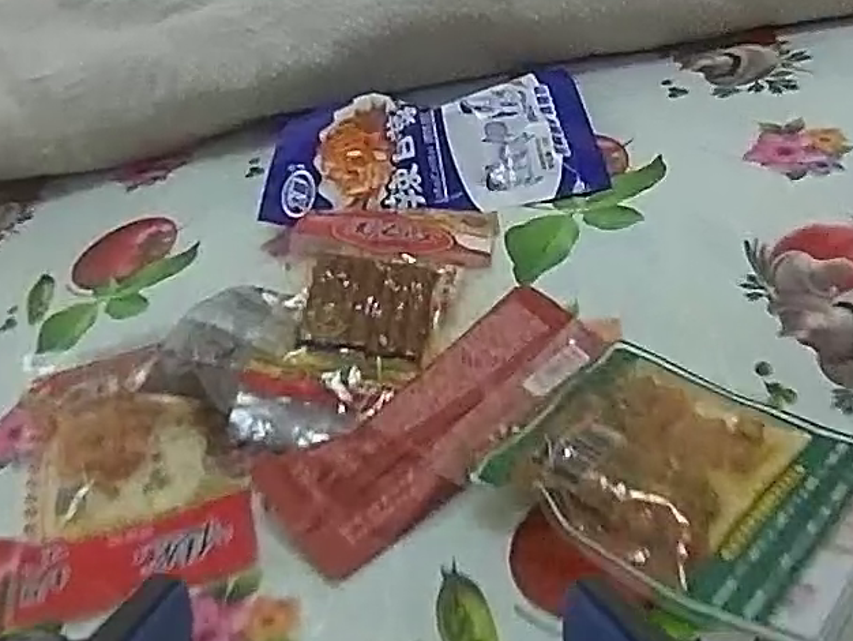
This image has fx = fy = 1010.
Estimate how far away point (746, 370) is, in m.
0.377
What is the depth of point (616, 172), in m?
0.504
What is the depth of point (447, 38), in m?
0.591
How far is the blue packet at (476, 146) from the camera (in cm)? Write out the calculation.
Physical size ≈ 17.7 cm
Edges: (266, 176), (592, 130)
Size in pixels = √((592 − 266)² + (176 − 130)²) = 329 px
Depth = focal length × physical size / size in pixels = 1010 × 17.7 / 329 = 54.3 cm
